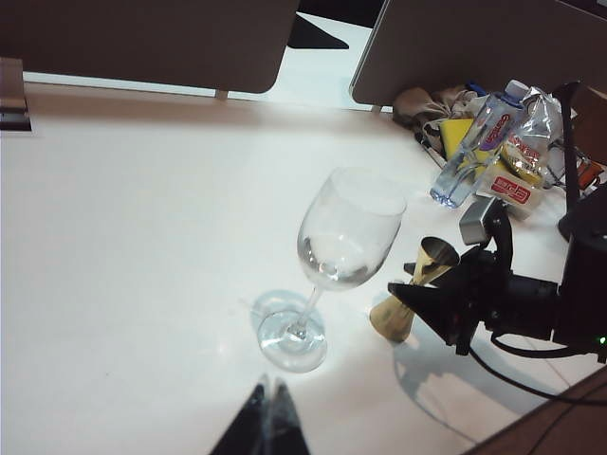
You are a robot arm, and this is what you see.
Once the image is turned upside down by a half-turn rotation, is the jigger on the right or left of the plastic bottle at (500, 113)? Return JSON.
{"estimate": "right"}

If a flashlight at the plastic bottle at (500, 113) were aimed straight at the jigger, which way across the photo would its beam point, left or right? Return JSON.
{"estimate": "left"}

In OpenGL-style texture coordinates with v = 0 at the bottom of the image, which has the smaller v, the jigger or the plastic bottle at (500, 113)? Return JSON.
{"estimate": "the jigger"}

